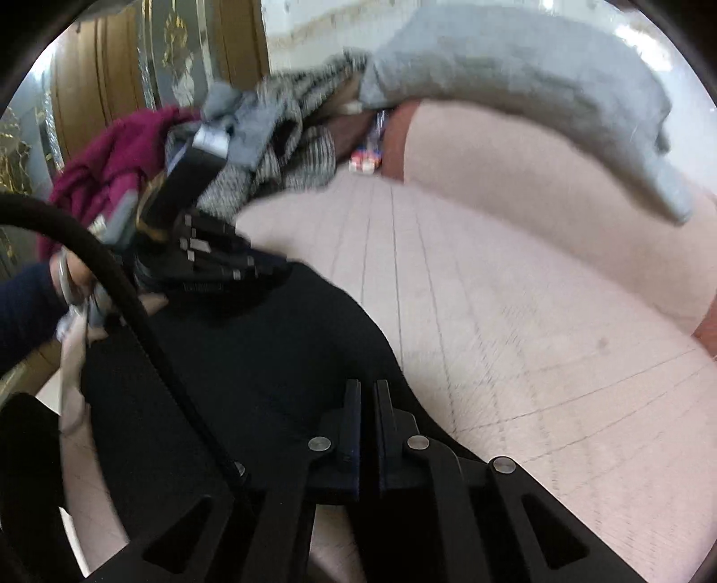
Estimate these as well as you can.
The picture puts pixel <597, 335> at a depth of 20.1 cm.
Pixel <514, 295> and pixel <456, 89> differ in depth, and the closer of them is pixel <514, 295>.
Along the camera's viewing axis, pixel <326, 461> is 7.3 cm out.
